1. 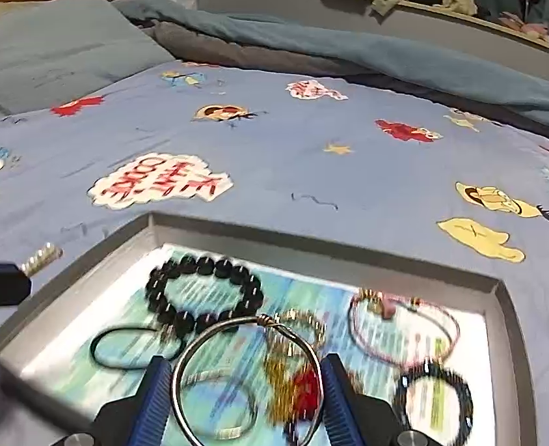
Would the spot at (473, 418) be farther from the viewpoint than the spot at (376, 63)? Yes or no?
No.
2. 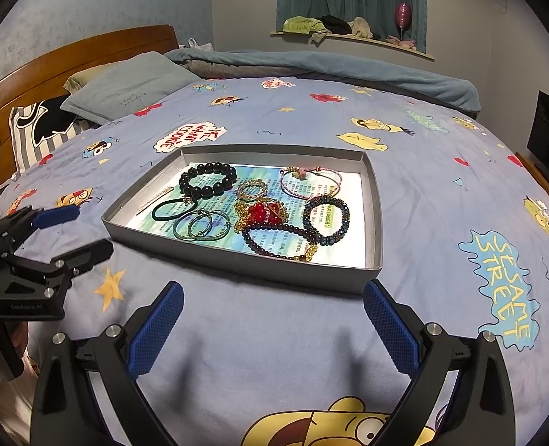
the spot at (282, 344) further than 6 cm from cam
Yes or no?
Yes.
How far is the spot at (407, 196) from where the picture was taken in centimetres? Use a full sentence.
Looking through the camera, the spot at (407, 196) is about 25.3 cm away.
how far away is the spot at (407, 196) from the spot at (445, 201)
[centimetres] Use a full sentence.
Taking depth into account, the spot at (445, 201) and the spot at (407, 196) are 6.7 cm apart.
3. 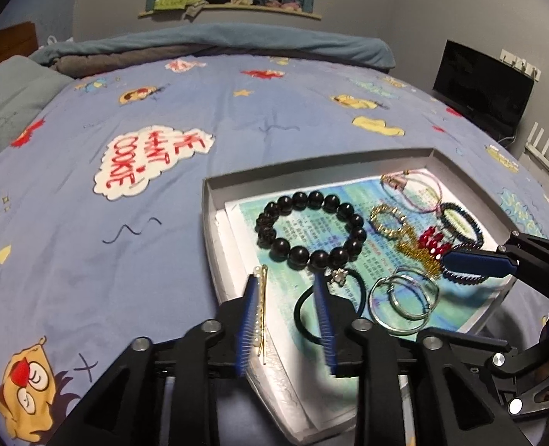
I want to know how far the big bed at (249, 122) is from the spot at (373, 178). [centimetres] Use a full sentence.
distance from the big bed at (249, 122) to the spot at (373, 178) is roughly 19.6 cm
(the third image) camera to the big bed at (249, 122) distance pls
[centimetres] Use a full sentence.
The scene depth at the big bed at (249, 122) is 32.9 cm.
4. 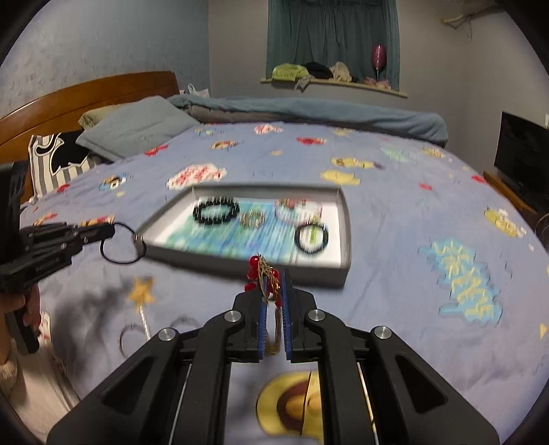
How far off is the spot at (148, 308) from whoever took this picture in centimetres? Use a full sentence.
Looking through the camera, the spot at (148, 308) is about 20.3 cm away.
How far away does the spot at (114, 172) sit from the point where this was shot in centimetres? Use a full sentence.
The z-distance from the camera to the spot at (114, 172) is 59.8 cm.
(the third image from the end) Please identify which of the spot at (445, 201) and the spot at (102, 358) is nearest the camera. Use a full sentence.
Depth-wise, of the spot at (445, 201) and the spot at (102, 358), the nearer is the spot at (102, 358).
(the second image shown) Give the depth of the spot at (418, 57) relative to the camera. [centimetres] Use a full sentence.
Relative to the camera, the spot at (418, 57) sits at a depth of 136.1 cm.
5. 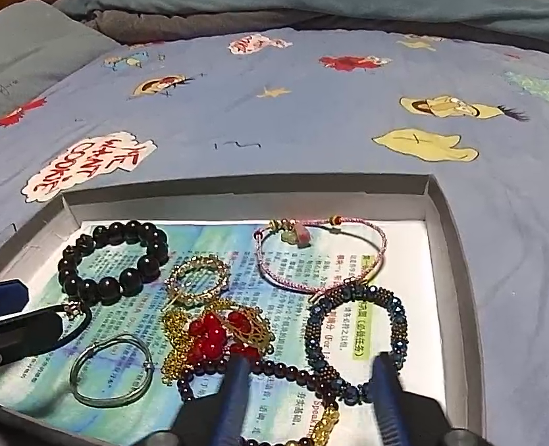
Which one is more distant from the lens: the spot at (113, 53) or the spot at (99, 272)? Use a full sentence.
Comparing the spot at (113, 53) with the spot at (99, 272), the object at greater depth is the spot at (113, 53).
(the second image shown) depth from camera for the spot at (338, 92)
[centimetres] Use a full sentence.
Along the camera's viewing axis, the spot at (338, 92) is 73.7 cm out.
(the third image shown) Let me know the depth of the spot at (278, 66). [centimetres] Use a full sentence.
Relative to the camera, the spot at (278, 66) sits at a depth of 68.3 cm.
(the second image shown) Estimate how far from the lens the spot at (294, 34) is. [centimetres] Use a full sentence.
The spot at (294, 34) lies at roughly 160.4 cm from the camera.
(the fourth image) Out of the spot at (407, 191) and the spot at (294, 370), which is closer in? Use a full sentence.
The spot at (407, 191) and the spot at (294, 370) differ in depth, and the closer of them is the spot at (294, 370).
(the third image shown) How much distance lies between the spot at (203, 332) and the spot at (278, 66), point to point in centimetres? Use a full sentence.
In the real scene, the spot at (203, 332) and the spot at (278, 66) are separated by 83.5 cm, point to point.
